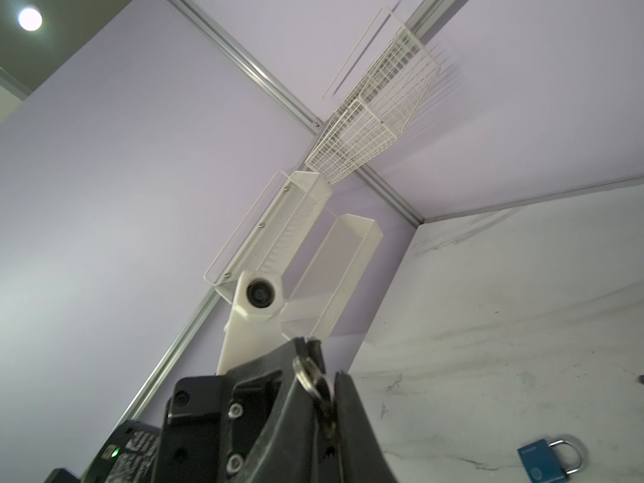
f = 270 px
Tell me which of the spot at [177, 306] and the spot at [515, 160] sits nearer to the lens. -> The spot at [515, 160]
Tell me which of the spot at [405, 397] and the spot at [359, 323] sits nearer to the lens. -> The spot at [405, 397]
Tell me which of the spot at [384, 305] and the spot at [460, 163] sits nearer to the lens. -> The spot at [460, 163]
